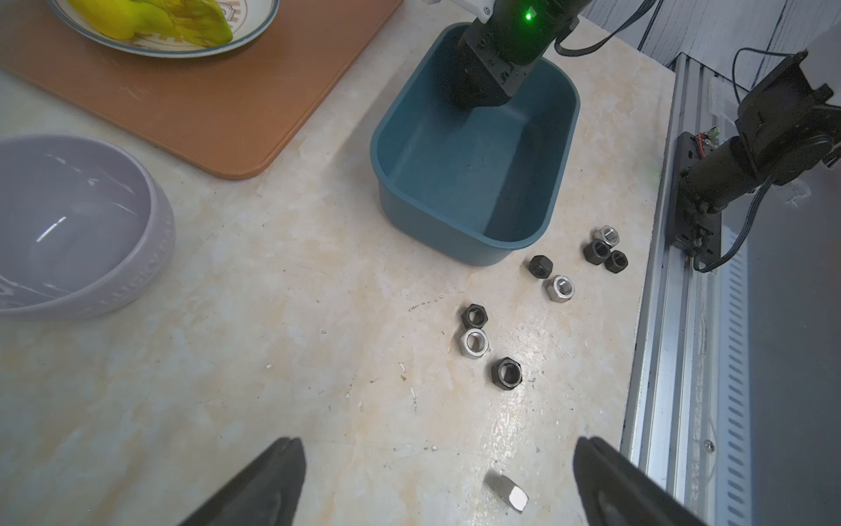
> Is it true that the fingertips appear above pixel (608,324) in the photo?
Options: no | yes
no
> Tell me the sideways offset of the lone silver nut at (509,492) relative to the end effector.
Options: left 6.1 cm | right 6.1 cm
right 6.1 cm
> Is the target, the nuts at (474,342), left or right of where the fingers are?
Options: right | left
right
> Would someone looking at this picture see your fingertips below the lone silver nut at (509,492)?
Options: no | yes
no
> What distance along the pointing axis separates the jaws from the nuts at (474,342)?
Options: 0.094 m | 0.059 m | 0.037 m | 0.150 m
0.150 m
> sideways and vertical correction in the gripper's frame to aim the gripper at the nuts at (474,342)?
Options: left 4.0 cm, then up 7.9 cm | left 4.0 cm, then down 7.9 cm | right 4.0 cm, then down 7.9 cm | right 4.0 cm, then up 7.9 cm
right 4.0 cm, then down 7.9 cm
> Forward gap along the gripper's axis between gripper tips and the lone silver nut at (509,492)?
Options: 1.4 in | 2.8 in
2.8 in
